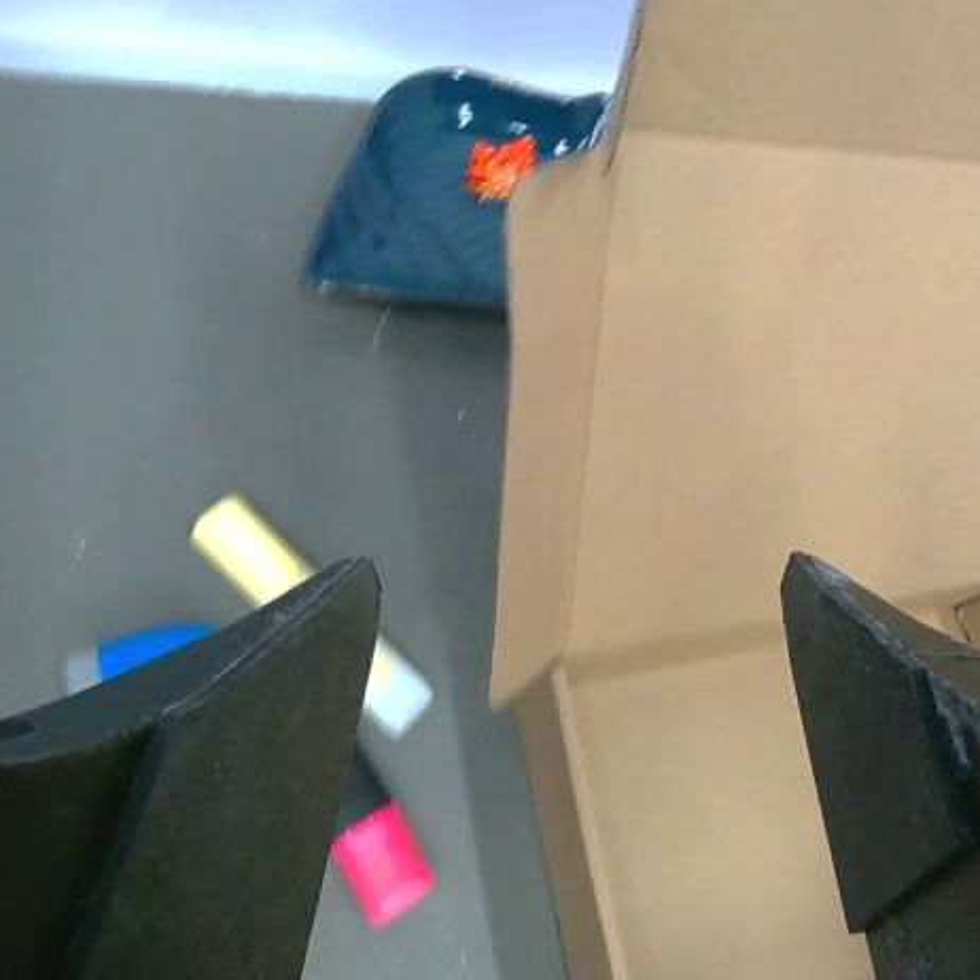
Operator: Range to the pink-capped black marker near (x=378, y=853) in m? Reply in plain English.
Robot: Close to 0.302 meters.
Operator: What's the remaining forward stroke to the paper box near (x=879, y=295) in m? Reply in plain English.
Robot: 0.158 meters forward.
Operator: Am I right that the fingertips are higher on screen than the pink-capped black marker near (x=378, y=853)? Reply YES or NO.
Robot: YES.
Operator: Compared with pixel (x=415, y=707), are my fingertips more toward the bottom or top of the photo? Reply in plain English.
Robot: The fingertips are closer to the top edge than pixel (x=415, y=707).
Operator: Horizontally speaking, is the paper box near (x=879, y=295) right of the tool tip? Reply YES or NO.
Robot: YES
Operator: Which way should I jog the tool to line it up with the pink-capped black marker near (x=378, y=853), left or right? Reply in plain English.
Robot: I'd say left.
